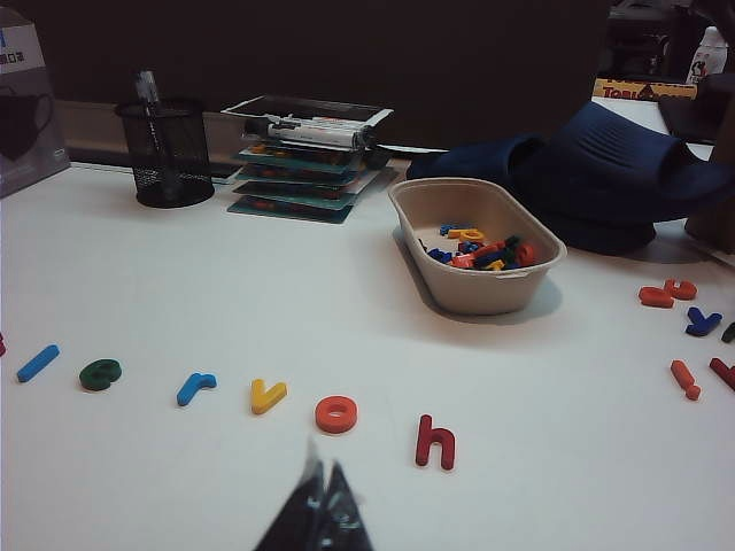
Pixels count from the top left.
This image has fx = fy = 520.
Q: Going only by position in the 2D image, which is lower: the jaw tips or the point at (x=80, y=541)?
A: The point at (x=80, y=541) is lower in the 2D image.
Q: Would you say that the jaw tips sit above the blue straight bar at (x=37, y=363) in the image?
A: No.
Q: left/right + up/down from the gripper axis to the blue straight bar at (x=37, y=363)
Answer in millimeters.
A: The gripper should go 211 millimeters left and 143 millimeters down.
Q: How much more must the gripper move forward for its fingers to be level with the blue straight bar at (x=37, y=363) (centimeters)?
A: The blue straight bar at (x=37, y=363): 19 centimeters.
